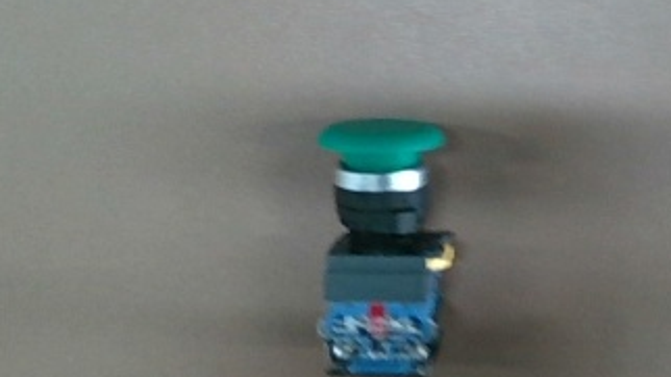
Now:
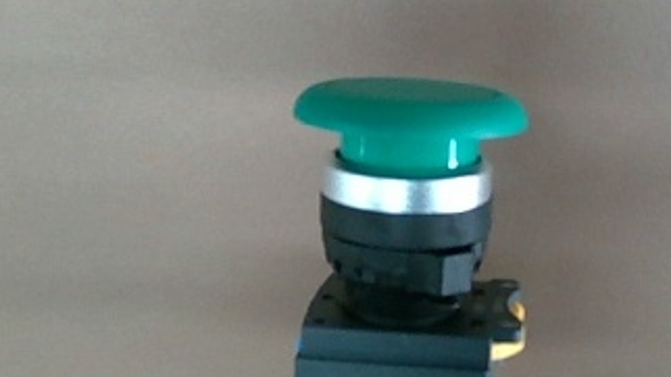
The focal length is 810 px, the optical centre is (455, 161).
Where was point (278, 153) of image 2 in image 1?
[203, 121]
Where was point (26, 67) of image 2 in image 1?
out of view
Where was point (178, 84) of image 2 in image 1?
[114, 49]
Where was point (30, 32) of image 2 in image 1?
out of view
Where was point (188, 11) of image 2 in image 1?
out of view
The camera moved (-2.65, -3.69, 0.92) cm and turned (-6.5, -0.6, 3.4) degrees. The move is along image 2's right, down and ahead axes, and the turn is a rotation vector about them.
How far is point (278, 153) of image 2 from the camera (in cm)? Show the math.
In image 1: (203, 121)
Lens distortion: small
With the camera's turn undone = (203, 121) rotated by (6.5, 0.6, -3.4) degrees = (205, 43)
Shift in y = 43 − 153 = -110 px
Pixels from centre = 43 − 161 = -118 px
Depth = (focal length × move down − pixels from centre × move ahead) ÷ shift = (810 × (-3.69) − (-118) × 0.92) ÷ (-110) = (-2988.9 − (-108.56)) ÷ (-110) = -2880.34 ÷ (-110) = 26.2 cm
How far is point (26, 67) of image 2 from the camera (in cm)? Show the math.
In image 1: out of view, so can't triangulate
Depth by eye ≈ 26.2 cm
